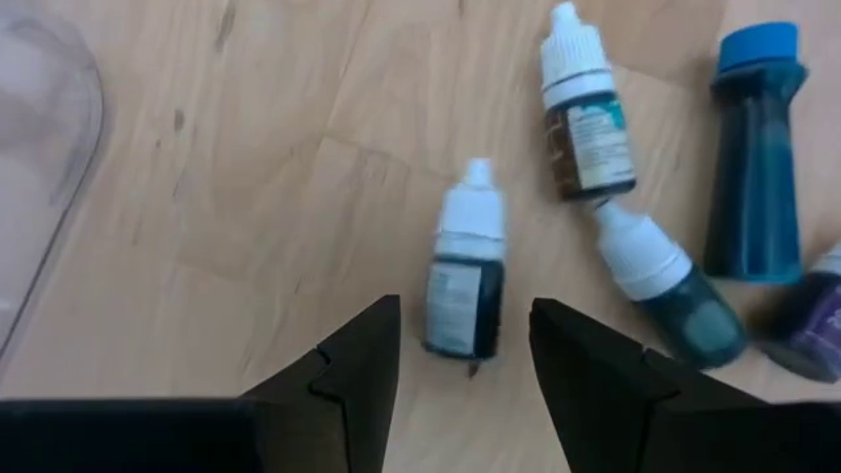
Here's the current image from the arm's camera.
**The white cap seen at (649,263): how wide? [cm]**
~1.5 centimetres.

**the depth at the white cap seen at (649,263)? [cm]**
~9.7 centimetres.

**Any idea how wide the white bottle seen at (468,264) is? [cm]**
~1.6 centimetres.

**Distance of the purple-labelled bottle seen at (802,330) relative to the white bottle seen at (468,264)? [cm]**
~8.3 centimetres.

**Longest visible extent of the white bottle seen at (468,264)? [cm]**
~4.9 centimetres.

**The white cap seen at (649,263) length? [cm]**
~2.5 centimetres.

